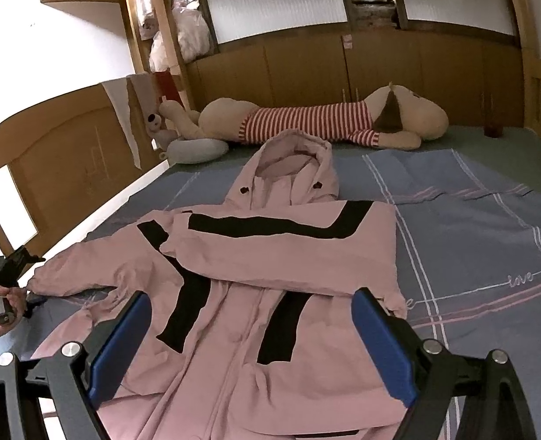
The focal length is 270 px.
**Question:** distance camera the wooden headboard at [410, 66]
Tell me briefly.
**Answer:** 101.3 cm or so.

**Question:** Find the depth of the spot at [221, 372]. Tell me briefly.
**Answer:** The camera is 27.5 cm from the spot at [221, 372].

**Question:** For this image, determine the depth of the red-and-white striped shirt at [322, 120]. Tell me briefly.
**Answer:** Its depth is about 98.9 cm.

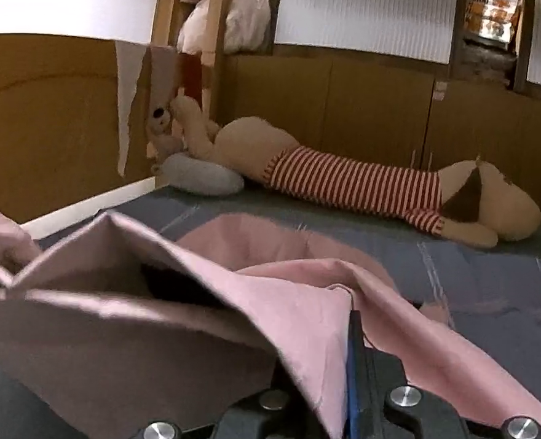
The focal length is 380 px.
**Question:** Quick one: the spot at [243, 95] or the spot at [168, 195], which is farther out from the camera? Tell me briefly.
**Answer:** It's the spot at [243, 95].

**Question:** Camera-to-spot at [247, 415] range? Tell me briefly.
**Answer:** 7.2 cm, roughly.

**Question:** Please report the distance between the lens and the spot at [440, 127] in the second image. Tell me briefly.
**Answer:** Somewhere near 124.5 cm.

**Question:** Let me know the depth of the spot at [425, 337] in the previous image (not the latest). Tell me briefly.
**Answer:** 28.9 cm.

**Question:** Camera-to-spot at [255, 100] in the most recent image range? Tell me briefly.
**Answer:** 145.4 cm.

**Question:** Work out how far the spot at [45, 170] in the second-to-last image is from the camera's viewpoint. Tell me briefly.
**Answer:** About 60.5 cm.

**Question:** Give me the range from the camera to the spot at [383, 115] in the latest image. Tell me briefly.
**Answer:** Roughly 130.7 cm.

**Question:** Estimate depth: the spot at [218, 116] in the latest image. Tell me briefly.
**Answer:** Around 151.3 cm.

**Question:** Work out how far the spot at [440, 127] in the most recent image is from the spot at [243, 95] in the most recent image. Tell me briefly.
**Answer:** About 77.0 cm apart.

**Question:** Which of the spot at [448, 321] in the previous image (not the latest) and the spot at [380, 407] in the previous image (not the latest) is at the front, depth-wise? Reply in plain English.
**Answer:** Looks like the spot at [380, 407] in the previous image (not the latest).

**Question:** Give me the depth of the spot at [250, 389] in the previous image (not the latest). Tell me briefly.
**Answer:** It's about 24.0 cm away.

